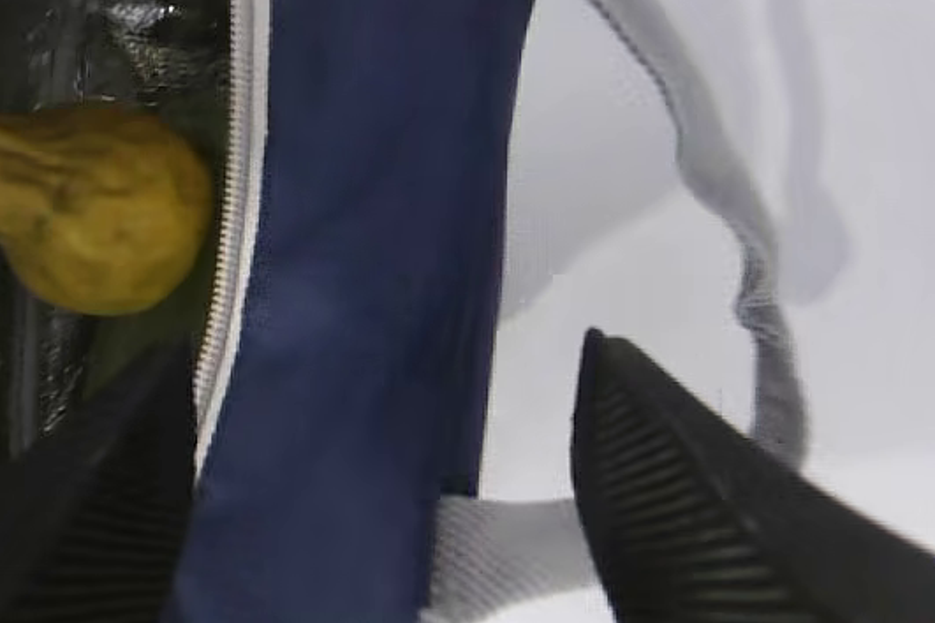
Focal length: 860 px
From the fingertips, the distance to the yellow pear comes to 128 mm.
